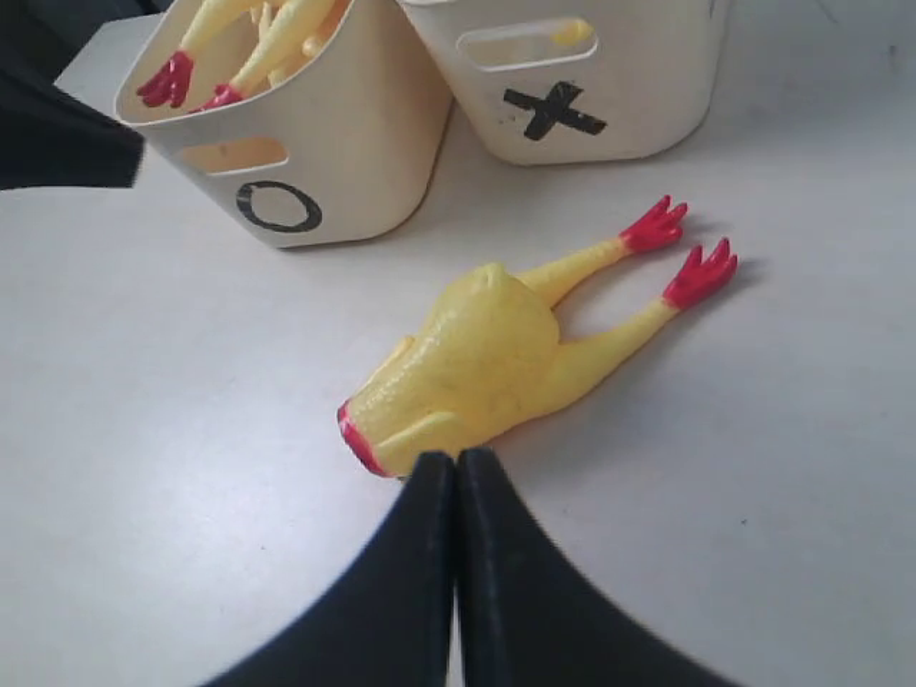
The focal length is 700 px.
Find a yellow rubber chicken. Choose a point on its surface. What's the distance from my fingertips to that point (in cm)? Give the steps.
Where the fingertips would meet: pixel (452, 500), depth ≈ 12.0 cm
Yellow rubber chicken: pixel (488, 365), depth ≈ 35.1 cm
Forward = object depth − fingertip depth = 35.1 − 12.0 = 23.1 cm
Right of the fingertips ≈ 1.7 cm
Down from the fingertips ≈ -0.6 cm
Straight-line distance = √(forward² + right² + down²) = √(23.1² + 1.7² + (-0.6)²) = 23.2 cm
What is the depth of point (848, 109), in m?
0.408
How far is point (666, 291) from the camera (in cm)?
37.3
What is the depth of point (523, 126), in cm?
44.2
